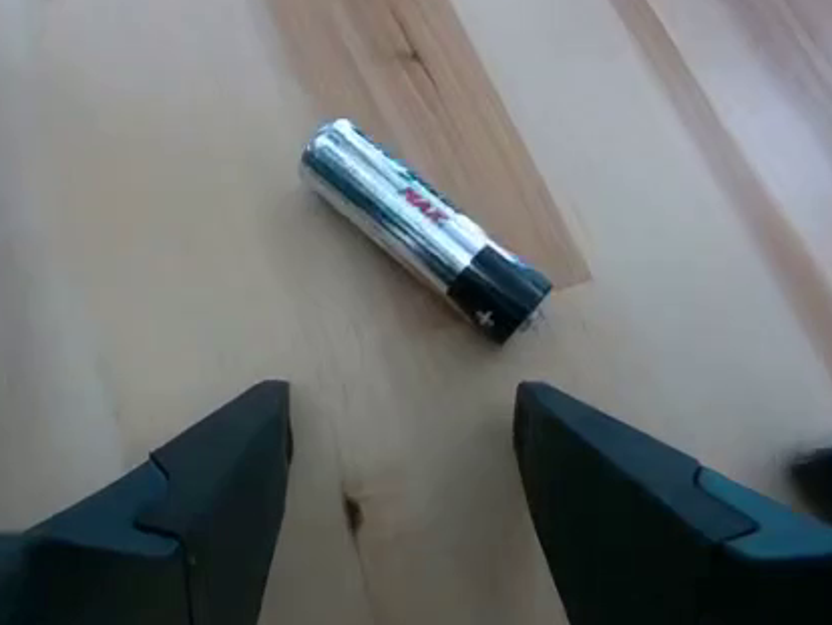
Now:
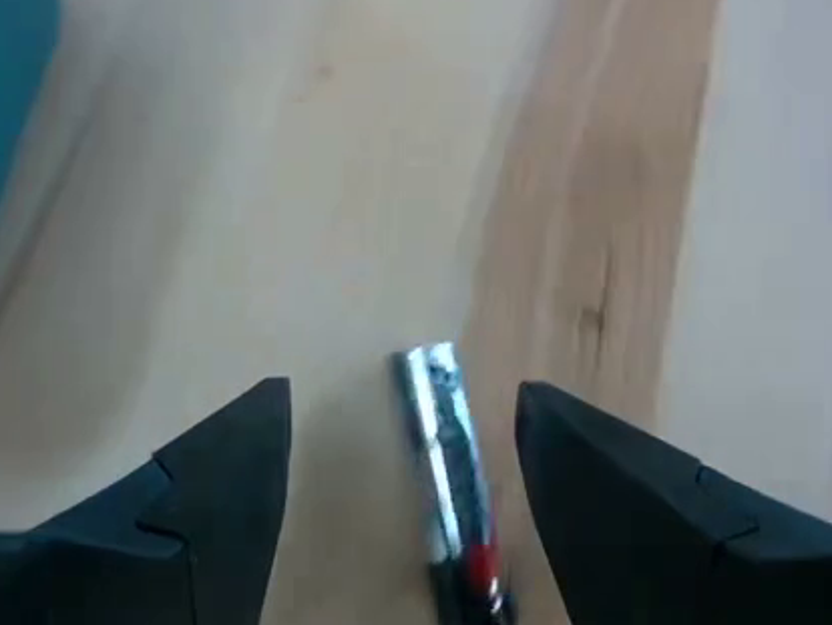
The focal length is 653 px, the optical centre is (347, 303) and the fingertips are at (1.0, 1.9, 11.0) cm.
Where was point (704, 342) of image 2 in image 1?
[498, 28]
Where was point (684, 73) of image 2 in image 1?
out of view
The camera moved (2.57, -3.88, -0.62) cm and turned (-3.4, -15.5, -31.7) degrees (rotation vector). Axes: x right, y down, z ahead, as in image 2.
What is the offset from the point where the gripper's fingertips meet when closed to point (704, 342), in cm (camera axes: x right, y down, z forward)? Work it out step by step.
In image 1: (498, 28)
Lens distortion: small
Without the rotation = (498, 28) rotated by (3.4, 15.5, 31.7) degrees = (862, 135)
Parallax in y = 135 − 342 = -207 px
Pixels from centre = 135 − 303 = -168 px
Depth = (focal length × move down − pixels from centre × move ahead) / parallax = (653 × (-3.88) − (-168) × (-0.62)) / (-207) = (-2533.64 − 104.16) / (-207) = -2637.8 / (-207) = 12.7 cm
Right of the camera = (x − centre x) × depth / focal length = (704 − 347) × 12.7 / 653 = 6.9 cm
Down from the camera = (y − centre y) × depth / focal length = (342 − 303) × 12.7 / 653 = 0.8 cm
From the fingertips = (right, down, depth) − fingertips = (6.9, 0.8, 12.7) − (1.0, 1.9, 11.0) = (5.9, -1.1, 1.7) cm
Between the fingers? no
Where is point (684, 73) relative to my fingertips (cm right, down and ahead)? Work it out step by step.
In image 1: out of view, so can't triangulate
Estimated depth ≈ 14.4 cm
Right of the camera = (x − centre x) × depth / focal length = (684 − 347) × 14.4 / 653 = 7.4 cm
Down from the camera = (y − centre y) × depth / focal length = (73 − 303) × 14.4 / 653 = -5.1 cm
From the fingertips = (right, down, depth) − fingertips = (7.4, -5.1, 14.4) − (1.0, 1.9, 11.0) = (6.4, -7.0, 3.4) cm
Between the fingers? no
